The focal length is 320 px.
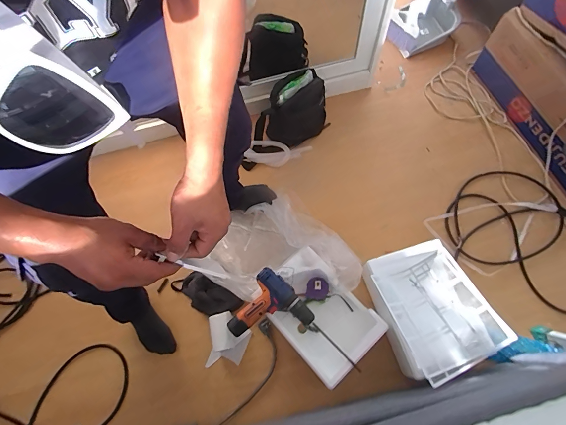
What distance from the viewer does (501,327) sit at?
2.726 feet

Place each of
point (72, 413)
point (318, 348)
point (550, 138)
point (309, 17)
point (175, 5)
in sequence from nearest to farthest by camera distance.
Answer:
point (175, 5)
point (318, 348)
point (72, 413)
point (550, 138)
point (309, 17)

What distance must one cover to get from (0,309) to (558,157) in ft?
6.462

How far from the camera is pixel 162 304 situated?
1.061 m

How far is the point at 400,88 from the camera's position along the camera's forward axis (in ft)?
4.428

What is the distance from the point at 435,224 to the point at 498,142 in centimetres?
43.5

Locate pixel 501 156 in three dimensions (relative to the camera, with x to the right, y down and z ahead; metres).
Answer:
(0.818, -0.211, 1.208)

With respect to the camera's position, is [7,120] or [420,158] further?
[420,158]

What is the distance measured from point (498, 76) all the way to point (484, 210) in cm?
52.9

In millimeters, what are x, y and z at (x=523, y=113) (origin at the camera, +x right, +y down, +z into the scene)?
(882, -363, 1182)

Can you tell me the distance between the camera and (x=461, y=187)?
114.5 cm

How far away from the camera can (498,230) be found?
1.095m

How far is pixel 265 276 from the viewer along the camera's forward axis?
36.04 inches

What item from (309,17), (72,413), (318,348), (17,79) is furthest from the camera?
(309,17)

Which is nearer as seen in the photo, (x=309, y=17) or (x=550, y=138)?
(x=550, y=138)

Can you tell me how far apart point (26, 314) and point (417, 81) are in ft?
5.569

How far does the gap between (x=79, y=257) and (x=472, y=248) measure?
1.115 m

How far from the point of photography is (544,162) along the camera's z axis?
1174mm

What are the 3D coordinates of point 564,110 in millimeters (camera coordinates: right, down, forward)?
(905, -328, 1037)

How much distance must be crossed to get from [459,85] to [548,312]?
89.3 centimetres

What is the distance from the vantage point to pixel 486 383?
76.3cm

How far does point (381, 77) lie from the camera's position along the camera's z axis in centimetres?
136.9

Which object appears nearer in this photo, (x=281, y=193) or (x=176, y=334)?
(x=176, y=334)
